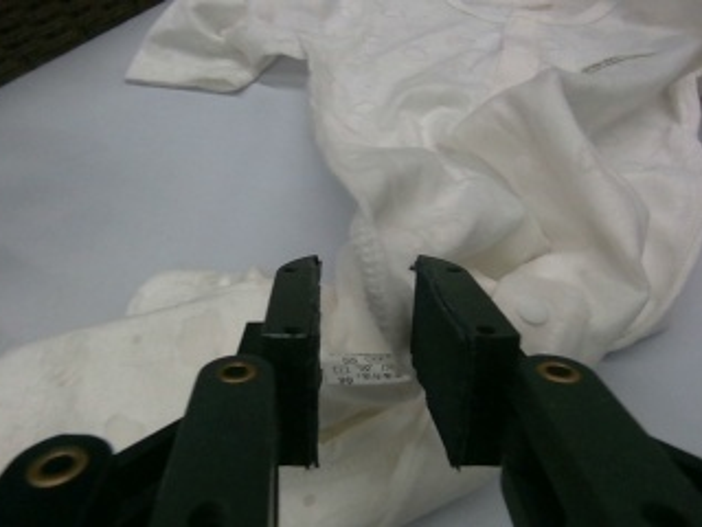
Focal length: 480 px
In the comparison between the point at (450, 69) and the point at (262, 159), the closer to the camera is the point at (262, 159).
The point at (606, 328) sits 138 mm from the camera.
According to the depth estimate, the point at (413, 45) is 308 mm from the camera.
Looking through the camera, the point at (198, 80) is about 294 mm away.
